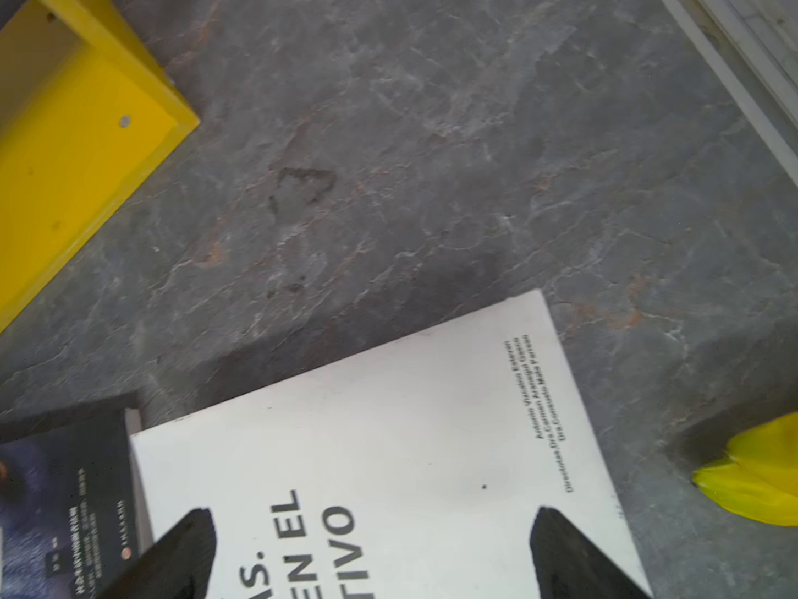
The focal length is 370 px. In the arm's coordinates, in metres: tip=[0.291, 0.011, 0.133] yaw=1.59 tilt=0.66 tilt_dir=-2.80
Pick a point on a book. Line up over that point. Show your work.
Book: at (375, 475)
Spot straight below the gripper: (408, 463)
Error right in the image ≈ -0.016 m
Error up in the image ≈ -0.007 m
Image right, in the arm's axes = (cos(yaw), sin(yaw)) = (cos(1.59), sin(1.59)) = (-0.019, 1.000)
Image up, in the arm's axes = (-sin(yaw), cos(yaw)) = (-1.000, -0.019)
Move = error right × image right + error up × image up = -0.016 × (-0.019, 1.000) + (-0.007) × (-1.000, -0.019) = (0.007, -0.016) m
New position = tip + move = (0.291, 0.011) + (0.007, -0.016) = (0.298, -0.005) m
Length of the move = √(0.007² + (-0.016)²) = 0.017 m
Lined up before moving (within 0.02 m)? 0.017 < 0.02, so yes
